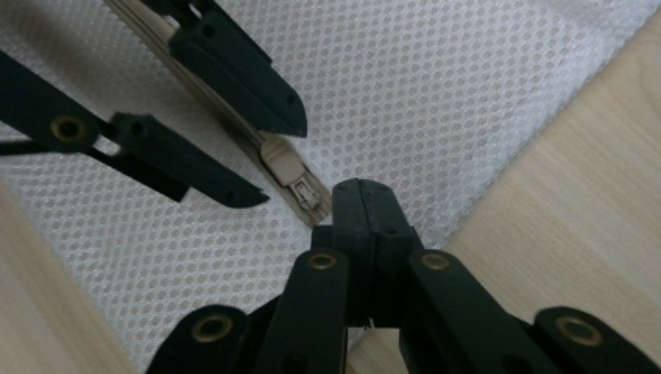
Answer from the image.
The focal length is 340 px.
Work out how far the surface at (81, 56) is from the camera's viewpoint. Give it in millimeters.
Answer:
~134 mm
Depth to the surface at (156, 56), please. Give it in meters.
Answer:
~0.131 m
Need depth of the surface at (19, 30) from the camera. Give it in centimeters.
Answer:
~13.8 cm
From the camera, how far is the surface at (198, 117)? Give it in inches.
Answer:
~5.0 in
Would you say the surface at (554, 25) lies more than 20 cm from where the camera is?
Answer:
No
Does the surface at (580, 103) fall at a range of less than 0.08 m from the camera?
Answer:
No
